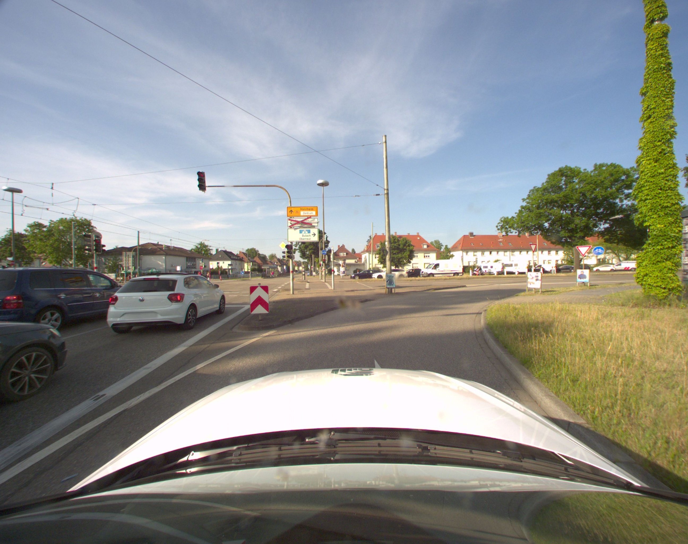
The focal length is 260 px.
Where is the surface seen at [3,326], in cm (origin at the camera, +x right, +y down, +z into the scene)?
(-388, 62, 289)

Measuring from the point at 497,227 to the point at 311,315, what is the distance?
39.5 meters

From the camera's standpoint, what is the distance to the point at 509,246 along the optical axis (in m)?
76.7

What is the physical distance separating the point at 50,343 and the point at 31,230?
81018 mm

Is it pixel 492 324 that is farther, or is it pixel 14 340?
pixel 492 324

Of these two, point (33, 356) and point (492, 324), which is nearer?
point (33, 356)

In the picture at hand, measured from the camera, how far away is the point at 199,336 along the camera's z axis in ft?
19.2

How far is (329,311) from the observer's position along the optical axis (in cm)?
959

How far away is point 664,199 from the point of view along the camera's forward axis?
7.89 metres

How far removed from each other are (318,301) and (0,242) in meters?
69.7

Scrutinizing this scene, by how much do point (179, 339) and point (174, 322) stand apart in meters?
0.87

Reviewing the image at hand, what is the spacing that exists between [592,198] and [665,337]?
3270 centimetres

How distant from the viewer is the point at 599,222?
1302 inches

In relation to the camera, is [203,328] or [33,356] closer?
[33,356]

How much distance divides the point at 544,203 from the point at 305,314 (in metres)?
36.5

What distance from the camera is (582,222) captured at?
31783mm

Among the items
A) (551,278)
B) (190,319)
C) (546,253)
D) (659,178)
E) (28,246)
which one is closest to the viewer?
(190,319)

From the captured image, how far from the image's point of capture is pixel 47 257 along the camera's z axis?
60.4m

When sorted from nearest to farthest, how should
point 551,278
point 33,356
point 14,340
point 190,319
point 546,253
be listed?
1. point 14,340
2. point 33,356
3. point 190,319
4. point 551,278
5. point 546,253

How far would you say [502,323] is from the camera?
6095 millimetres

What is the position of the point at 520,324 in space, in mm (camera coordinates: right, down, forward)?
(3841, 1190, 5756)

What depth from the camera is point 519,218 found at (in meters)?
35.4

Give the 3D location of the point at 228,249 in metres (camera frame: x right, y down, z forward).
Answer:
(-3.25, -0.55, 6.94)
